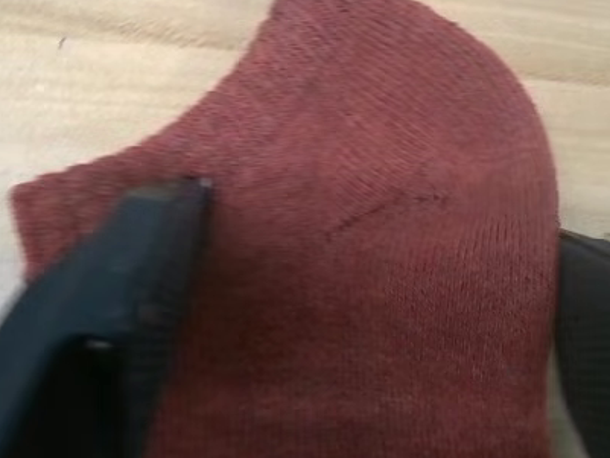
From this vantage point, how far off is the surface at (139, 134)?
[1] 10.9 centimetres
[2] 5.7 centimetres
[1] 10.9 centimetres
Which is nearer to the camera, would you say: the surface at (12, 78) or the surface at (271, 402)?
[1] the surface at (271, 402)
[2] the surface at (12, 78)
[1] the surface at (271, 402)
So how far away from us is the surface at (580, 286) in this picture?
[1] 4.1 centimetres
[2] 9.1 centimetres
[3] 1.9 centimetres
[2] 9.1 centimetres
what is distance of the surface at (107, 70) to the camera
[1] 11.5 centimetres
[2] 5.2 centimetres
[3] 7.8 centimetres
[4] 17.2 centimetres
[1] 11.5 centimetres
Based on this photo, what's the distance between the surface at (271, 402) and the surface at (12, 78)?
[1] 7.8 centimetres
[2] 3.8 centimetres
[1] 7.8 centimetres
